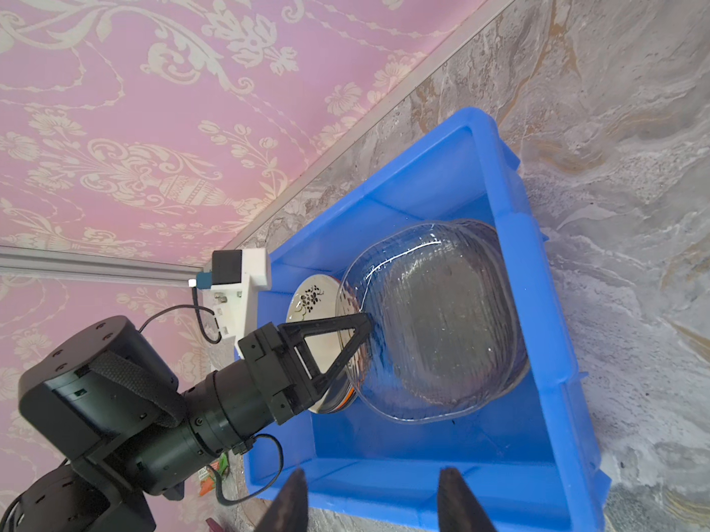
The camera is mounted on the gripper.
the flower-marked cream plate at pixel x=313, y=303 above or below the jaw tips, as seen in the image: Above
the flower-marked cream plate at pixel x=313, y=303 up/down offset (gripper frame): 4.6 inches down
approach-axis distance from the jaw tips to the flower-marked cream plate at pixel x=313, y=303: 12.6 inches
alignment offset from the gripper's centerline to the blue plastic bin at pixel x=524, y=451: 4.9 inches right / 5.5 inches down
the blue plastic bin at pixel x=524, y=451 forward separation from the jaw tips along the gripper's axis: 5.0 inches
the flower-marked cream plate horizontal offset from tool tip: 2.7 inches left
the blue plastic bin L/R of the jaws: Right
